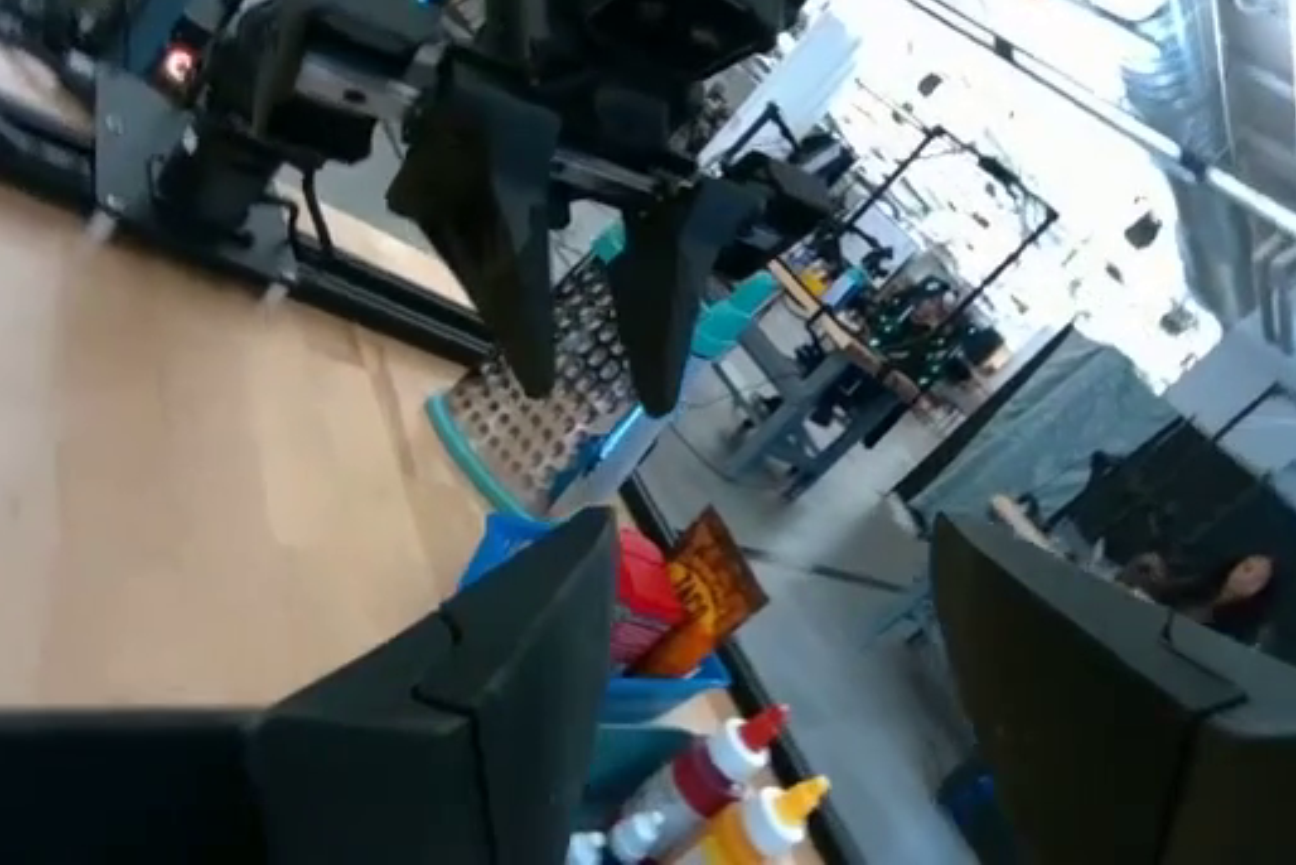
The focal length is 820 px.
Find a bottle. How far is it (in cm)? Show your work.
Pixel: (697, 785)
Endpoints: (662, 813), (784, 717)
Span in pixels = √((784 − 662)² + (813 − 717)²) = 155 px
Physical span ≈ 7.5 cm
Distance from the camera = focal length × physical span ÷ span in pixels = 820 × 7.5 ÷ 155 = 39.7 cm
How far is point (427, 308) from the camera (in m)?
0.704
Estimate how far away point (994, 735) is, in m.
0.089
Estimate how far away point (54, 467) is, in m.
0.354
